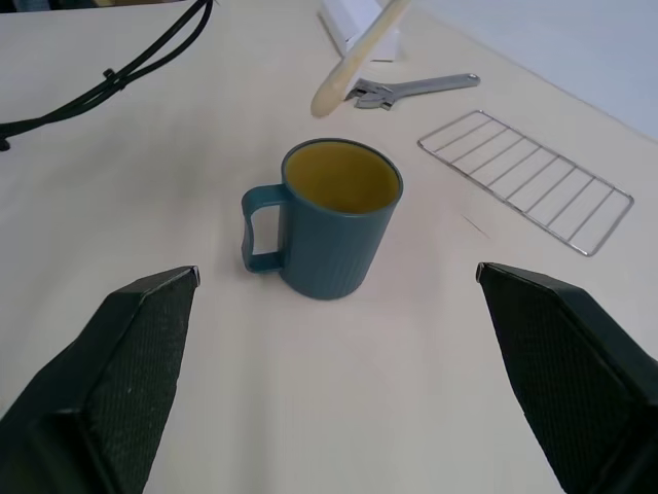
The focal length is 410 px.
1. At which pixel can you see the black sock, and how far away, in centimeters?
I don't see a black sock.
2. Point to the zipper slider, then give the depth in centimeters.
I don't see a zipper slider.
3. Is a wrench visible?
Yes.
